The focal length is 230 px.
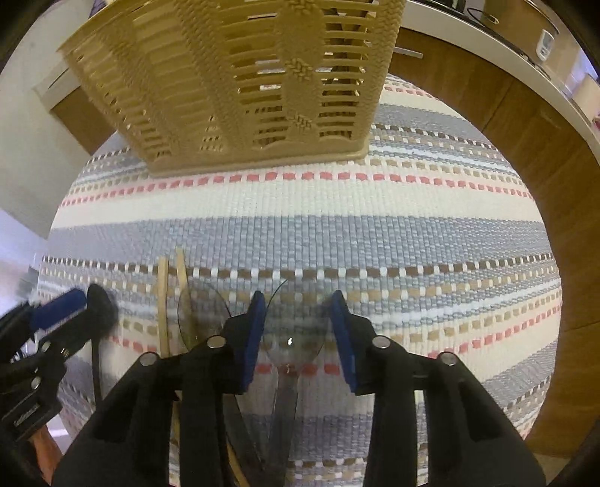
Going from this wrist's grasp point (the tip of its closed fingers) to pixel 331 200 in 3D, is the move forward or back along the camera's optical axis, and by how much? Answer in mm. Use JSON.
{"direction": "forward", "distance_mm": 19}

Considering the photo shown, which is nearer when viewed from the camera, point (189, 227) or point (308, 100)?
point (308, 100)

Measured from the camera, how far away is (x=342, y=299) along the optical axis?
11.3 centimetres

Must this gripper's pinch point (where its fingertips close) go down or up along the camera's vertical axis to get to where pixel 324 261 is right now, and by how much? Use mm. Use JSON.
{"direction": "up", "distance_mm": 26}

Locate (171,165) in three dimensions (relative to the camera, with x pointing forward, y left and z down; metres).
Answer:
(0.151, 0.098, -0.061)

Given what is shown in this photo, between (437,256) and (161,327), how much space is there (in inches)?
7.31

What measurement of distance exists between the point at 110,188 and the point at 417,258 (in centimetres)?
26.7

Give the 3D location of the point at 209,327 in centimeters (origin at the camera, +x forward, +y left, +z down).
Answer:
(12.3, 5.3, 5.0)

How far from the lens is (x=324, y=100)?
0.362 feet

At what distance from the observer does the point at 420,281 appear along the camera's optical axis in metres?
0.128

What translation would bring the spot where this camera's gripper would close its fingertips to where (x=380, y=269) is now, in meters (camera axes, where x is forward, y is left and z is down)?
(0.003, -0.048, -0.021)

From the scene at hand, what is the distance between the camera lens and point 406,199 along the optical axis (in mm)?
147

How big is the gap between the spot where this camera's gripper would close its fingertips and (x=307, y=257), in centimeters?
2.9

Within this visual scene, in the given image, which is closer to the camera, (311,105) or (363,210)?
(311,105)

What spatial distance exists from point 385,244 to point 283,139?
0.307 feet

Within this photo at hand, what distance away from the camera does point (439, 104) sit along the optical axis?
7.33 inches

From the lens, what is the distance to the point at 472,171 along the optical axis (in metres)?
0.156

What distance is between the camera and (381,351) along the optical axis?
7.3 cm

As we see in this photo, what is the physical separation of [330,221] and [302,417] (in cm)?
12.1

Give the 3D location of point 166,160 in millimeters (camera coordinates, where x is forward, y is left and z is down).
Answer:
(146, 100, -63)

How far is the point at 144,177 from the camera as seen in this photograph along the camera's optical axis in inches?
6.44

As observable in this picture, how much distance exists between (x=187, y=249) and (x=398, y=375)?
13.8cm

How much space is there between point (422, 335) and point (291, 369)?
80mm

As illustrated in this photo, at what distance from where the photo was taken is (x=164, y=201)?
154 millimetres

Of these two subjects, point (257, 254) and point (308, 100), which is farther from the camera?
point (257, 254)
